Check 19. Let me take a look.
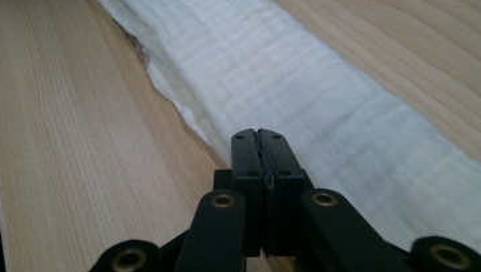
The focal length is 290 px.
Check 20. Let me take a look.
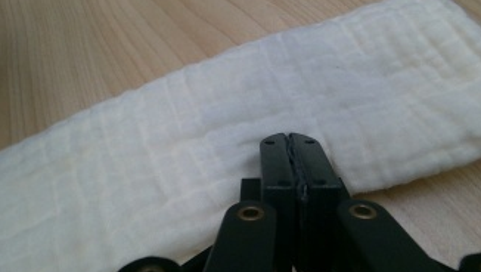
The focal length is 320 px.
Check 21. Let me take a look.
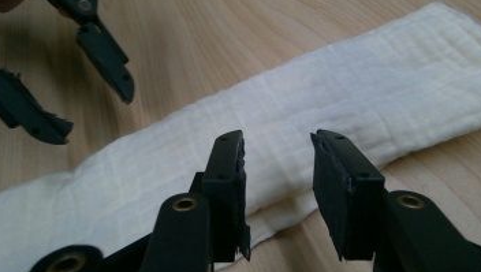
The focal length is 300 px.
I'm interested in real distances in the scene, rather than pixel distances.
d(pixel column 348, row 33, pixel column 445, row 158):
4 in.
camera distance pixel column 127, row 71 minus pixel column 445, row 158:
1 in.
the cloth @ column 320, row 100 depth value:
5 in.
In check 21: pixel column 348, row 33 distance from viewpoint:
7 in.
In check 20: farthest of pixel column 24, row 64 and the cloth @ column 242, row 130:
Pixel column 24, row 64.
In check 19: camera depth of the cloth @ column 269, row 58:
6 in.
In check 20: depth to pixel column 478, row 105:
4 in.
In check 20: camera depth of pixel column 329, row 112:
4 in.
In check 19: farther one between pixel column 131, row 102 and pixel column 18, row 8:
Pixel column 18, row 8.
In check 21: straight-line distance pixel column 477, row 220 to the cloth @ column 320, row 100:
3 in.
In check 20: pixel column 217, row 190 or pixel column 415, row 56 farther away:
Pixel column 415, row 56.
